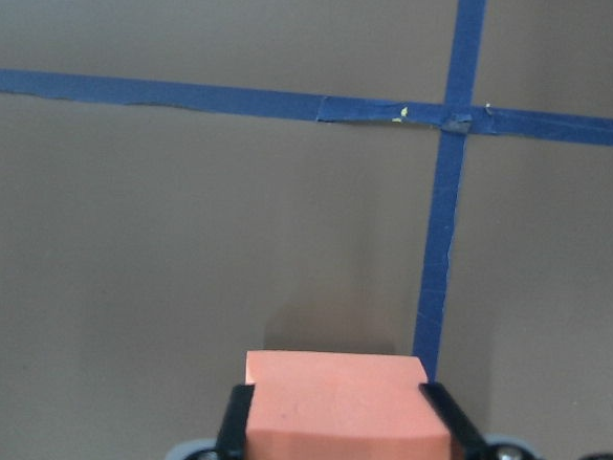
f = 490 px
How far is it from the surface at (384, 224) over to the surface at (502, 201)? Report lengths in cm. 4.4 cm
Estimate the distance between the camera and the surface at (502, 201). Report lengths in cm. 18.1 cm
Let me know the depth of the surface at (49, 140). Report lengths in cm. 18.6 cm
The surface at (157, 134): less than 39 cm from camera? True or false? true
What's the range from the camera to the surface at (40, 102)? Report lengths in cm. 18.5 cm
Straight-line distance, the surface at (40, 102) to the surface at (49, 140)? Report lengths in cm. 1.5 cm
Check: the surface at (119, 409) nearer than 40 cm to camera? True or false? true
